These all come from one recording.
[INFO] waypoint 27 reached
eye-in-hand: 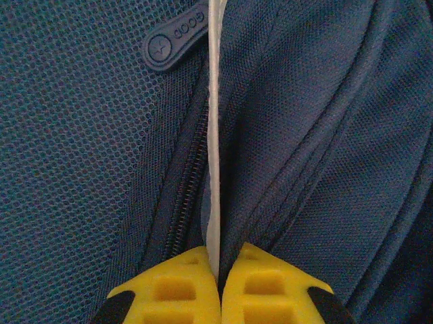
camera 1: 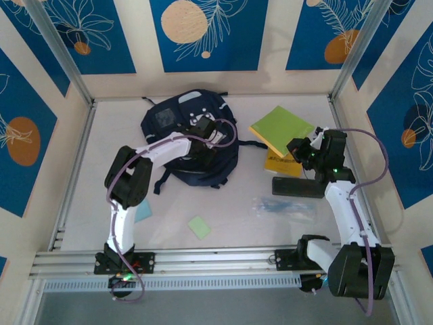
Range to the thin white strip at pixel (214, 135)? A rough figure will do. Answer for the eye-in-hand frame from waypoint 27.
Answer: About 3 inches.
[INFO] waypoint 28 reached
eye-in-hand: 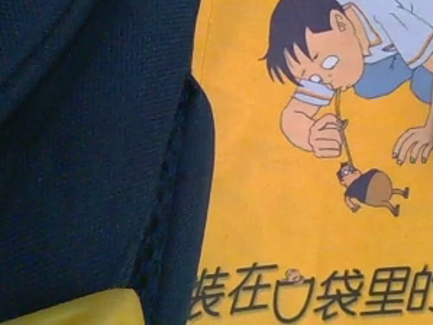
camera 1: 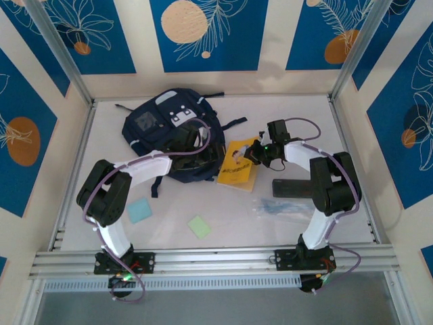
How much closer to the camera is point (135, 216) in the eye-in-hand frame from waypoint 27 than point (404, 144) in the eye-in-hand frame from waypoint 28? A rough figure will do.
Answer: 3 inches.
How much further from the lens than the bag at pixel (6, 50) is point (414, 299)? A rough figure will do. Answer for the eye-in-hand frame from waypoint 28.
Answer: About 3 inches.
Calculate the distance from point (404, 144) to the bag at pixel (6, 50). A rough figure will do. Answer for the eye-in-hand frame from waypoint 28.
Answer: About 5 inches.
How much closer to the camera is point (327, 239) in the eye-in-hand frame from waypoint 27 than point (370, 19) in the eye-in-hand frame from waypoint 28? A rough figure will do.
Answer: 3 inches.
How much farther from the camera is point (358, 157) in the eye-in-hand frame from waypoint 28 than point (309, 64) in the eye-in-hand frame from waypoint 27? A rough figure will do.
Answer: 4 inches.
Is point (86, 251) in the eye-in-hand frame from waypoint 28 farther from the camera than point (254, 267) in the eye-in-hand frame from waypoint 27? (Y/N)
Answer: Y.
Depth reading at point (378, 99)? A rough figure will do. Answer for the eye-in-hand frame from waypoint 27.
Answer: About 4 inches.
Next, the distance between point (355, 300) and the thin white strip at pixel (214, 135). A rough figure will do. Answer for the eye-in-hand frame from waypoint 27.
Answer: About 3 inches.
